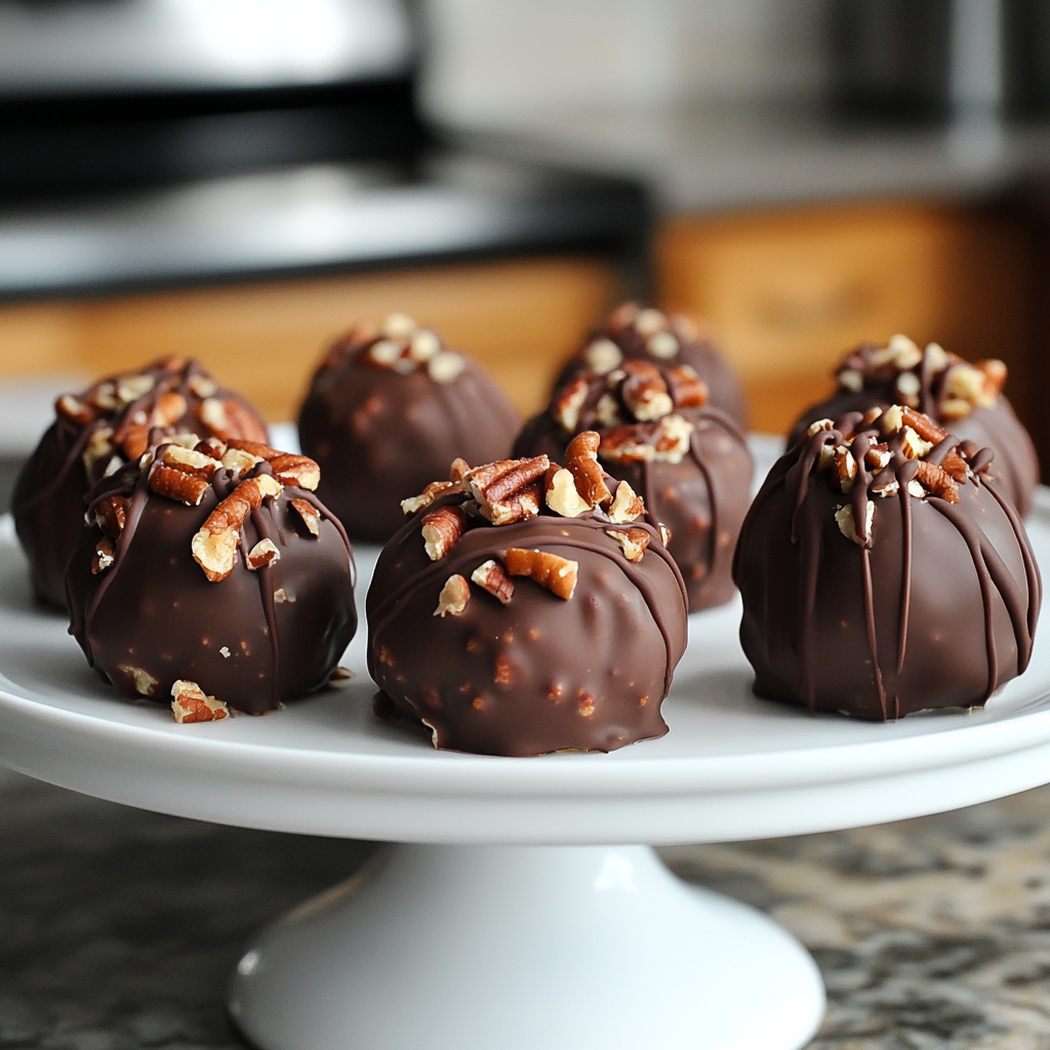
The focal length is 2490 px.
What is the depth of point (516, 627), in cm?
31.1
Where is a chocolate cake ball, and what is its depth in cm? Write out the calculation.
Pixel: (527, 610)
Edge pixels: (366, 607), (685, 613)
Apparent span = √((685 - 366)² + (613 - 607)²) = 319 px
Actual span ≈ 4.0 cm
Depth = focal length × actual span / apparent span = 2490 × 4.0 / 319 = 31.2 cm
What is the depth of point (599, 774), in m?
0.29
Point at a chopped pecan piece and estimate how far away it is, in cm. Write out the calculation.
Pixel: (229, 527)
Edge pixels: (203, 568), (261, 475)
Apparent span = √((261 - 203)² + (568 - 475)²) = 110 px
Actual span ≈ 1.5 cm
Depth = focal length × actual span / apparent span = 2490 × 1.5 / 110 = 34.0 cm
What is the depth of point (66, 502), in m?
0.37
